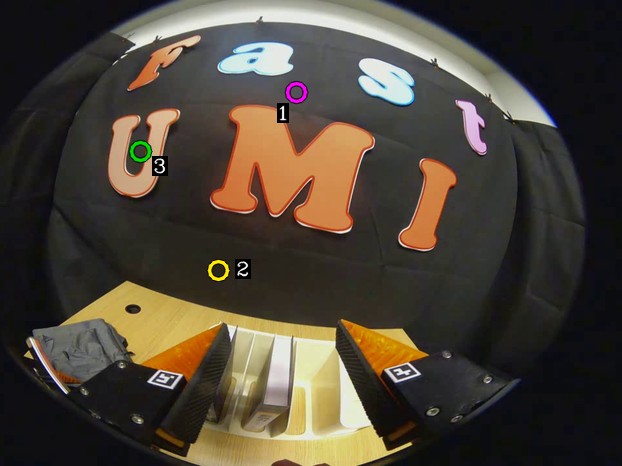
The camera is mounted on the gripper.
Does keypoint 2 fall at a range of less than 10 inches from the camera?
no
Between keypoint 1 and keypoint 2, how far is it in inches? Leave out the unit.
23.9
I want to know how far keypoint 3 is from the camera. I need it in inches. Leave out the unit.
16.0
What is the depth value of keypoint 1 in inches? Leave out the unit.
16.5
